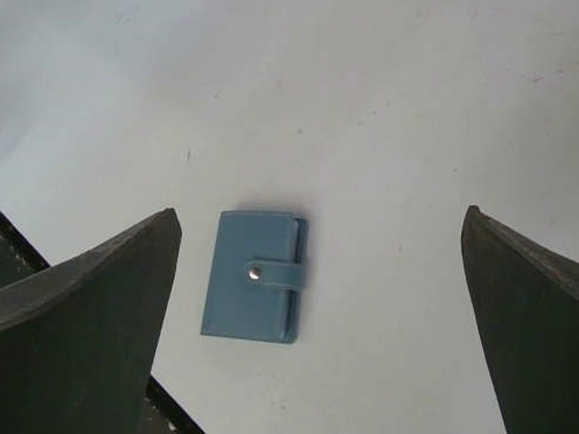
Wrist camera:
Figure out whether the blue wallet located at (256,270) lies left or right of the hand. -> Left, as far as I can tell.
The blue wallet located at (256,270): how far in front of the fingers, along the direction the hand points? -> 10.8 cm ahead.
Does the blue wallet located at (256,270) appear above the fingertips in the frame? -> No.
